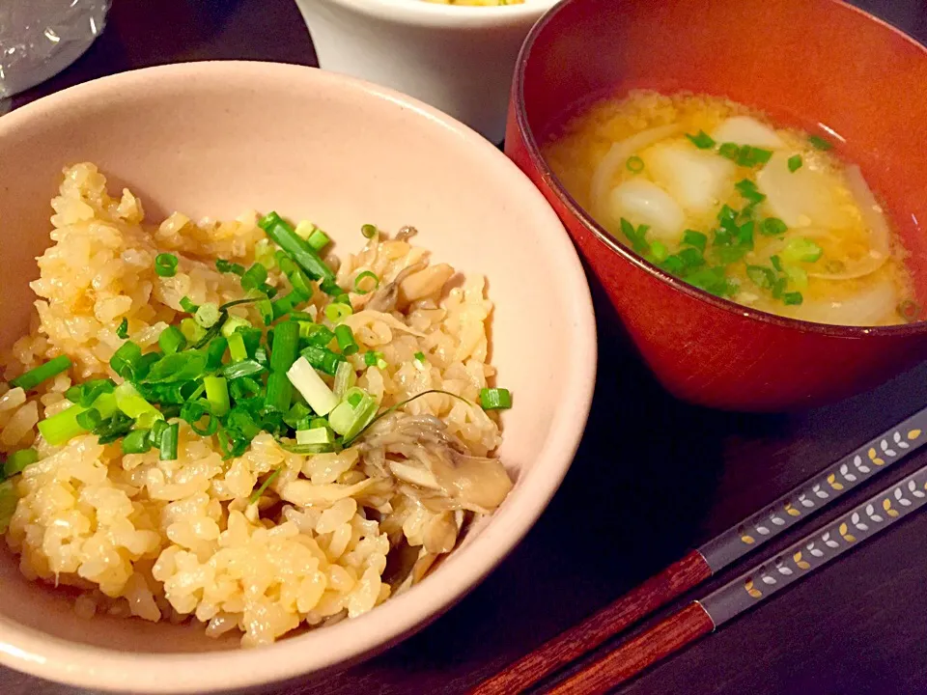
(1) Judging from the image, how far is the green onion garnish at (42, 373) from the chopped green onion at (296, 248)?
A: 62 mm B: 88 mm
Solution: A
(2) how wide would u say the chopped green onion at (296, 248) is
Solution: 4 mm
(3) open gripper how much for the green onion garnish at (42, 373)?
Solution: 3 mm
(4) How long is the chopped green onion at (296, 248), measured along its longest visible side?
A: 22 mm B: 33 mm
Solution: A
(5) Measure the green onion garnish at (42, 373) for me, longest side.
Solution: 13 mm
